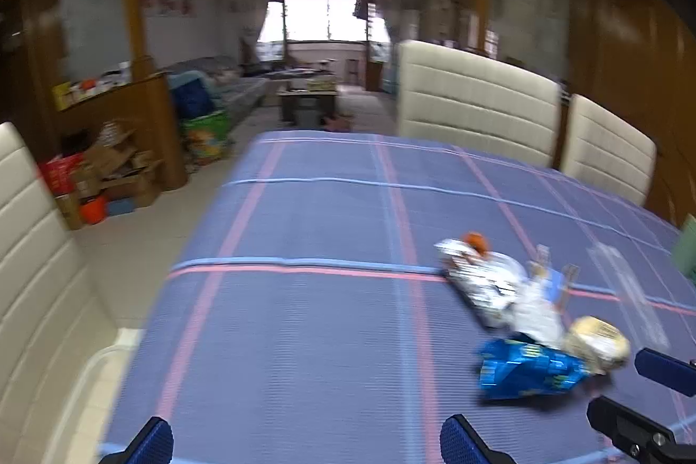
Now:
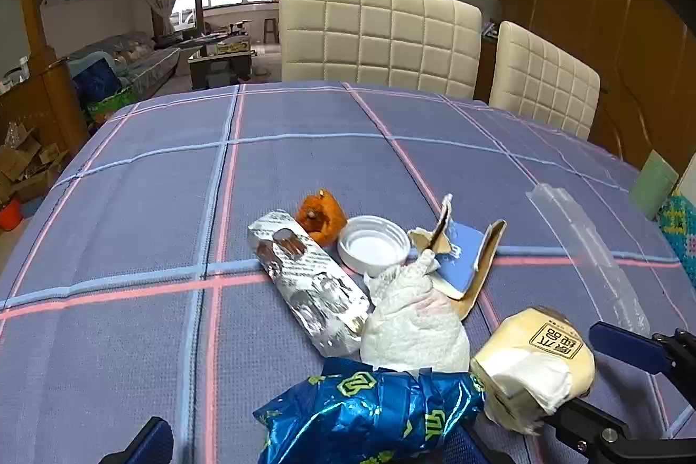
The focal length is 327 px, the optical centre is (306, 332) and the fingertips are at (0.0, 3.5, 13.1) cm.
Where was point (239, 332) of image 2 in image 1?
[433, 307]
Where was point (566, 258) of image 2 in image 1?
[613, 296]
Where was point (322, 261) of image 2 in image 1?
[489, 271]
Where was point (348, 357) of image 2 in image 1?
[503, 327]
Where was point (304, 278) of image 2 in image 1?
[479, 278]
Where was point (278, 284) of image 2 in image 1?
[457, 281]
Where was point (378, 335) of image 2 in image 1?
[525, 314]
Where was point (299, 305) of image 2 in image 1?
[475, 294]
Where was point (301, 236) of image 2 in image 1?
[472, 256]
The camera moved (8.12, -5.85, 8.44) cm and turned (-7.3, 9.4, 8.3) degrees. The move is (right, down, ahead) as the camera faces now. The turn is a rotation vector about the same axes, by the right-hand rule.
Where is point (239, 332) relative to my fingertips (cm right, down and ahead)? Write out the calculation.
Match in image 1: (433, 307)
Lens distortion: too large to triangulate
Estimated depth: about 15.2 cm
Right of the camera = (x - centre x) * depth / focal length = (239 - 306) * 15.2 / 327 = -3.1 cm
Down from the camera = (y - centre y) * depth / focal length = (332 - 332) * 15.2 / 327 = 0.0 cm
Offset = (right, down, depth) - fingertips = (-3.1, 0.0, 15.2) - (0.0, 3.5, 13.1) = (-3.1, -3.5, 2.1) cm
Would closing now pinch that exact spot? no
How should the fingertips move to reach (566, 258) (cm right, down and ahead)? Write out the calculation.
Match in image 1: (613, 296)
Lens distortion: too large to triangulate
Estimated depth: about 19.4 cm
Right of the camera: about 20.8 cm
Down from the camera: about -5.9 cm
Offset = (right, down, depth) - fingertips = (20.8, -5.9, 19.4) - (0.0, 3.5, 13.1) = (20.8, -9.4, 6.3) cm
Would closing now pinch that exact spot? no
